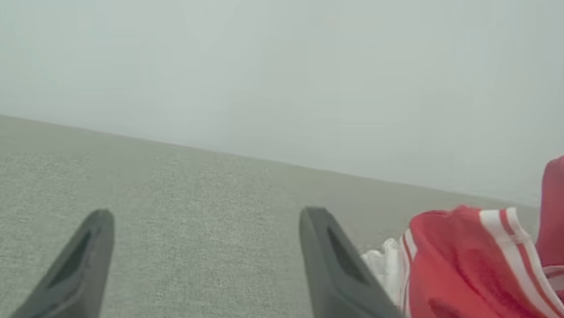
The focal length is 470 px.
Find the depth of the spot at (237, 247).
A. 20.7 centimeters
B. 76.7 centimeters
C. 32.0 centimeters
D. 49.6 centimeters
C

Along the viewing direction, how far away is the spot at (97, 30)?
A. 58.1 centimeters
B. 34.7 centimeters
A

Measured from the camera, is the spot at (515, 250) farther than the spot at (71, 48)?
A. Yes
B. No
B

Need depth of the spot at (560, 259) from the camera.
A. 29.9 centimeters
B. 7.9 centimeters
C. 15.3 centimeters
A

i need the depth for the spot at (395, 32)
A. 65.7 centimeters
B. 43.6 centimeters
A

